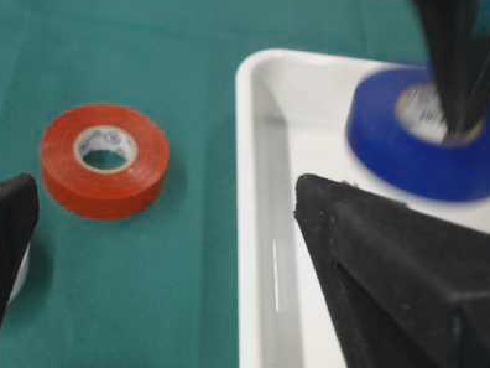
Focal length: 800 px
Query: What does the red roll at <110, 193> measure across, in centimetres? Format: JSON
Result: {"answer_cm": 7.0}
